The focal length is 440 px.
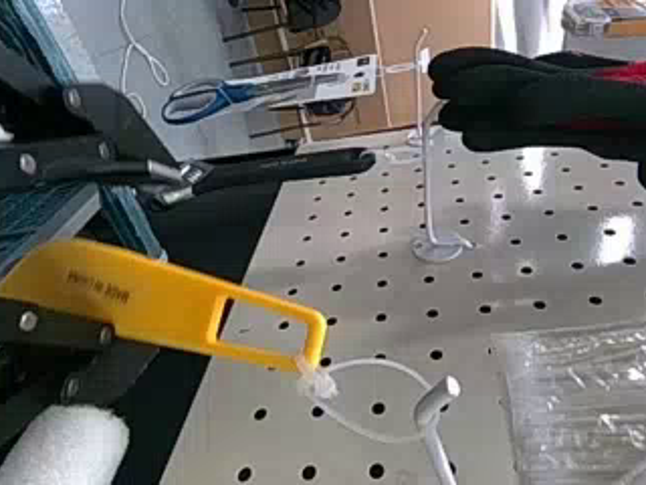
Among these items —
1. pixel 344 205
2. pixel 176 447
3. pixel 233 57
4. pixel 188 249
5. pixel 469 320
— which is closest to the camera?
pixel 176 447

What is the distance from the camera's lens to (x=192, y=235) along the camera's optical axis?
44.6cm

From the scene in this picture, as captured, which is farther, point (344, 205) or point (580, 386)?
point (344, 205)

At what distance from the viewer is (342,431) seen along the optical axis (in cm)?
19.8

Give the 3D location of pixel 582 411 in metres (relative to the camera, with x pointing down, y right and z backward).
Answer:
(0.035, 0.054, -0.086)

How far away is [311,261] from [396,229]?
0.07 meters

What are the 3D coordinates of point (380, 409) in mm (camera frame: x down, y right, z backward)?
(78, 27, -203)

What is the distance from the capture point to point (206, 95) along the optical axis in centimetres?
42.9

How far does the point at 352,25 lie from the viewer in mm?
2400

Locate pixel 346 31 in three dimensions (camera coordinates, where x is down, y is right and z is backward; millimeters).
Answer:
(-1178, 132, -2428)

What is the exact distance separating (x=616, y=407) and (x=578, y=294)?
6.45 inches

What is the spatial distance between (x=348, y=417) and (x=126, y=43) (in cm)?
202.6

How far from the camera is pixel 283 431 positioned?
205 mm

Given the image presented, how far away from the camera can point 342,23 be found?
2.40m

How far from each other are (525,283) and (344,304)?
107 millimetres

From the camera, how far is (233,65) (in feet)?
8.77

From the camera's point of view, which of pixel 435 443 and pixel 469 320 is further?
pixel 469 320

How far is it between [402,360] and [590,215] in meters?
0.17

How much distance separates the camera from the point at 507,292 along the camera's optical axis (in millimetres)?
241

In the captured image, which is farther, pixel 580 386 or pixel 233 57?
pixel 233 57

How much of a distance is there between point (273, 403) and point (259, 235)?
0.20 meters

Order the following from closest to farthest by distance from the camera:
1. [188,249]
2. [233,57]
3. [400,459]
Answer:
[400,459] → [188,249] → [233,57]

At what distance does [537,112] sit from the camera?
16.9 cm
